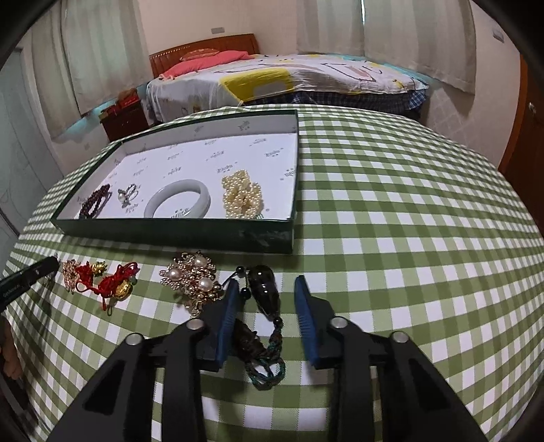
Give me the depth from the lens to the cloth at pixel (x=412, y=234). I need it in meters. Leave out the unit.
0.143
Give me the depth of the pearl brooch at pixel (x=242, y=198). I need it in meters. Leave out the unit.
0.166
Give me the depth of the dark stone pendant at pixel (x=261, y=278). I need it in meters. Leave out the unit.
0.122
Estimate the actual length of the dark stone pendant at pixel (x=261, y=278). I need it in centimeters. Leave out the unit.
3.5
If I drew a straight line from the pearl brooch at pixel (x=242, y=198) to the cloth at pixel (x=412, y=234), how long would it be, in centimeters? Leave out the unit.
14.6
